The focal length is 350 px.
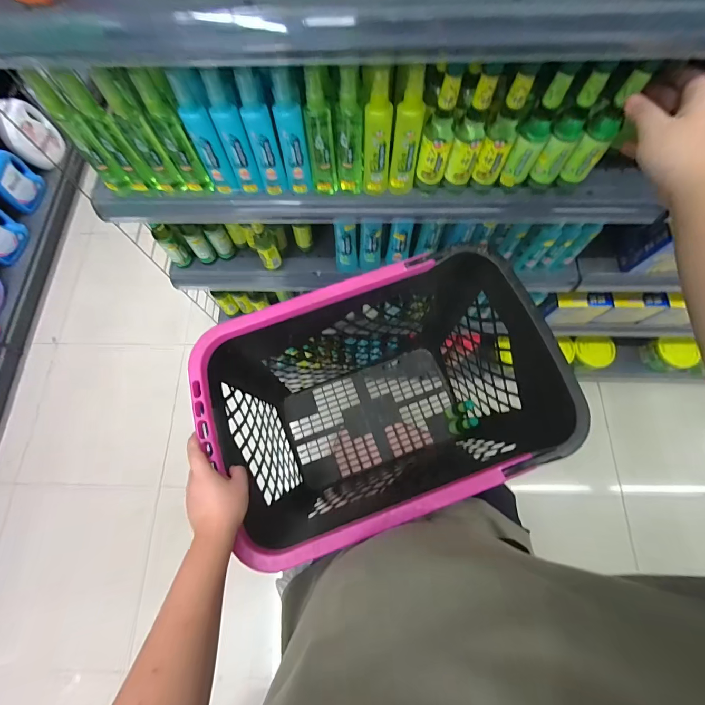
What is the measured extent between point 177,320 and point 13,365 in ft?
2.526

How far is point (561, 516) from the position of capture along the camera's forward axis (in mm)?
1449

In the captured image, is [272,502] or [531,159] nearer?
[531,159]

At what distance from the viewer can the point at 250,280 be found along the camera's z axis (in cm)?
84.7

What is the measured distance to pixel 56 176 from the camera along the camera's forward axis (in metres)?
1.649

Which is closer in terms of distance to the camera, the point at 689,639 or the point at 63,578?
the point at 689,639

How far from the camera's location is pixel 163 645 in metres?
0.343

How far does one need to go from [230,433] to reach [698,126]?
69.8 cm

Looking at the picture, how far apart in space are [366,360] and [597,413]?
1.105 m

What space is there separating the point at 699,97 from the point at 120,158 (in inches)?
26.83

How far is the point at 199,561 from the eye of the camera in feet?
1.367

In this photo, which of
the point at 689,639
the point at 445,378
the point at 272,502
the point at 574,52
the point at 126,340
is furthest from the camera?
the point at 126,340

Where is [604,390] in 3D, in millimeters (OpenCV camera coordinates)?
(1024, 151, 1436)

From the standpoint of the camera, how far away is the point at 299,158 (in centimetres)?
47.0

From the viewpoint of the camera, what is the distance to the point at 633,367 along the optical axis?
4.478ft

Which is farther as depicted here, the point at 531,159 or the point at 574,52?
the point at 531,159

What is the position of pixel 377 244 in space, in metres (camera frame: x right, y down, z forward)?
(0.048, -0.211, 0.676)

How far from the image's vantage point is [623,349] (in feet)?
4.522

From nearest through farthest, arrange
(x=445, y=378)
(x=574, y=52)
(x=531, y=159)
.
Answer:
1. (x=574, y=52)
2. (x=531, y=159)
3. (x=445, y=378)

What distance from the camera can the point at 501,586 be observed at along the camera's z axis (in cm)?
28.4

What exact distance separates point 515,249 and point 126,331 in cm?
197.5

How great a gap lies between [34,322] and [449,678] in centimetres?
213.6

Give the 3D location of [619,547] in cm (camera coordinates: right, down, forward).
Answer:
(99.3, 72.2, 133.1)
